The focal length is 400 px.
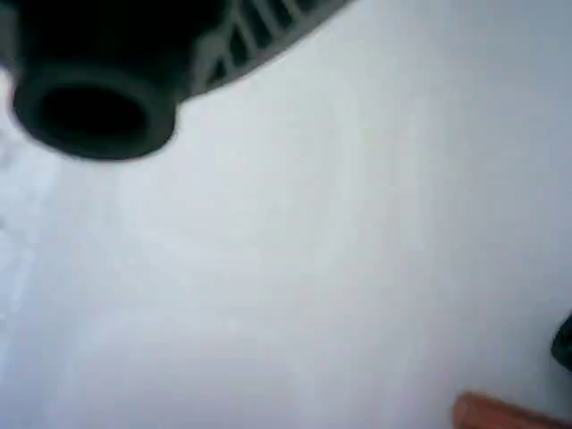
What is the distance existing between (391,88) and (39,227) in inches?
8.02

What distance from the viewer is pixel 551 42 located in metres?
0.193

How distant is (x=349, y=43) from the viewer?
0.196 metres

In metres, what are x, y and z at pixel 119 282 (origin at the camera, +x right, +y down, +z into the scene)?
(-0.102, 0.039, 0.234)

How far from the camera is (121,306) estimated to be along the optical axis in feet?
0.784

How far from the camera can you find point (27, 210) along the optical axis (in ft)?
0.730

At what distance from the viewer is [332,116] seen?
20.5 cm

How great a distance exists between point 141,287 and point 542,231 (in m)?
0.227

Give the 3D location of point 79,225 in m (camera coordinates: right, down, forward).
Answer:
(-0.120, 0.006, 0.224)

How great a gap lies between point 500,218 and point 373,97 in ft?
0.313

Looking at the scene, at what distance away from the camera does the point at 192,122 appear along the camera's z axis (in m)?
0.208

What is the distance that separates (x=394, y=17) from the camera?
192 millimetres

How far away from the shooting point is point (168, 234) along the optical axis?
22.5 centimetres

